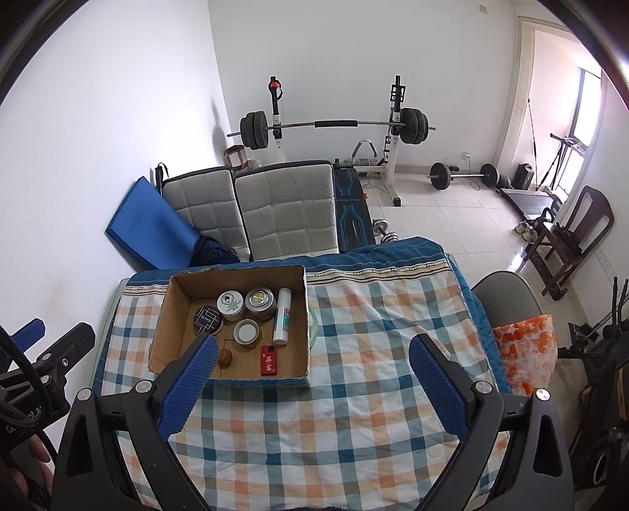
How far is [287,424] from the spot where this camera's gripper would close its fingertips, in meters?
0.399

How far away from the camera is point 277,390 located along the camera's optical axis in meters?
0.461

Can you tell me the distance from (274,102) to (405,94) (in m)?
1.190

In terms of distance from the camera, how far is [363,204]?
1.747 m

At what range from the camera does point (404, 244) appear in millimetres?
663

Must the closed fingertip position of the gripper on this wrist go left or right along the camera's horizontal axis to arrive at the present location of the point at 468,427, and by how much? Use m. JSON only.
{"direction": "right", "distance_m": 0.051}

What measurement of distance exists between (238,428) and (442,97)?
106.35 inches

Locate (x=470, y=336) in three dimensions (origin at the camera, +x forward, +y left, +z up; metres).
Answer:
(0.475, -0.380, -0.166)

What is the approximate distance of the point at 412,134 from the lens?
63.32 inches

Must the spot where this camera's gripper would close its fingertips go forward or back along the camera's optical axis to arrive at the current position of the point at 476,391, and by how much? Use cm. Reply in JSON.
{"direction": "back", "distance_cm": 6.6}

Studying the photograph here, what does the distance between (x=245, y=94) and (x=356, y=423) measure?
2320 mm

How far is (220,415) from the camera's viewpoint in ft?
1.381

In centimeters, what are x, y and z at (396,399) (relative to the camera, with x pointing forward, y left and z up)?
(42.8, -17.5, -27.4)

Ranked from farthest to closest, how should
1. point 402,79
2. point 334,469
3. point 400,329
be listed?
point 402,79
point 400,329
point 334,469

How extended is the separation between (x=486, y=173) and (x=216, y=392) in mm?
3150

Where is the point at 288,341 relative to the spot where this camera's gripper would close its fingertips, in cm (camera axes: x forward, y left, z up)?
(40.3, 5.4, -13.1)

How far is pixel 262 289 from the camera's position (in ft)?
1.841

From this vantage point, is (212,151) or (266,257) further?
(212,151)

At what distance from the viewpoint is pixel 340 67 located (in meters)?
1.506

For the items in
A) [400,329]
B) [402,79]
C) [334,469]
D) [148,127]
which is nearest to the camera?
[334,469]

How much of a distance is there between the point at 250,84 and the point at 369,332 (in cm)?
213.1

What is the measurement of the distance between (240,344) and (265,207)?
59.2 cm

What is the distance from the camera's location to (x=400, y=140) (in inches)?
81.61

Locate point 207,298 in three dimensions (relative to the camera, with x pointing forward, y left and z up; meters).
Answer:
(0.608, 0.282, -0.082)

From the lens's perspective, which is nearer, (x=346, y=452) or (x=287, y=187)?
(x=346, y=452)

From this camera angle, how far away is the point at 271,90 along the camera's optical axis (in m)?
1.458

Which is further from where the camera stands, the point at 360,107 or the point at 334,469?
the point at 360,107
